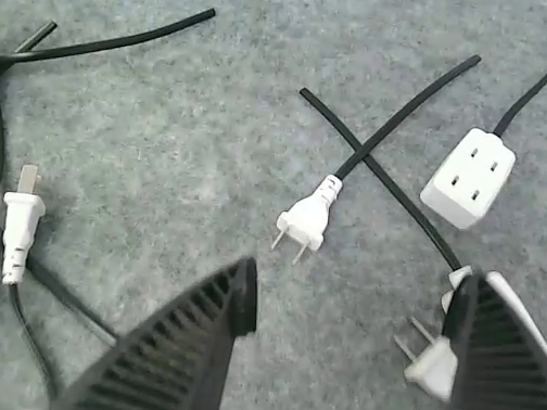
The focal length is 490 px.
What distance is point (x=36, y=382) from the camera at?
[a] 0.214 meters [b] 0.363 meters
a
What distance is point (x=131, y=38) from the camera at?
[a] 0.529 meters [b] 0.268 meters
b
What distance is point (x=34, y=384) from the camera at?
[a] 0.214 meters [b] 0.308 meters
a
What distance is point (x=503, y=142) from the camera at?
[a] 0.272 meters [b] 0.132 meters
a
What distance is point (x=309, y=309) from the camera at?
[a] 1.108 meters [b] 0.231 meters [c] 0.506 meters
b
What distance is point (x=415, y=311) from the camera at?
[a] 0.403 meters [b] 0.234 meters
b
